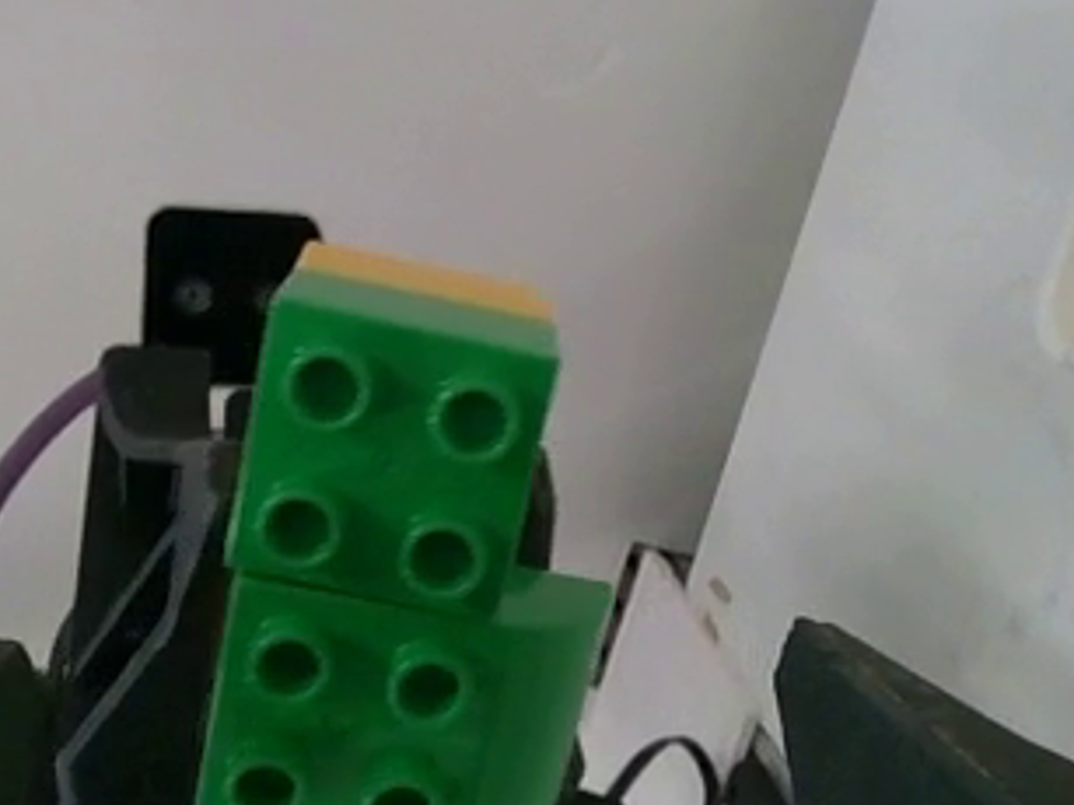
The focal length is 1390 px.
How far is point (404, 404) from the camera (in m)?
0.143
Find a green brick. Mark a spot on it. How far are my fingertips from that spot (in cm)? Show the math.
Where the fingertips would meet: pixel (405, 658), depth ≈ 14.9 cm
Green brick: pixel (372, 722), depth ≈ 15.5 cm
Forward = object depth − fingertip depth = 15.5 − 14.9 = 0.6 cm
Right of the fingertips ≈ -0.4 cm
Down from the fingertips ≈ 0.8 cm
Total distance = √(forward² + right² + down²) = √(0.6² + (-0.4)² + 0.8²) = 1.1 cm
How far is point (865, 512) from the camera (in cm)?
54.7
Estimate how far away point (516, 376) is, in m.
0.144
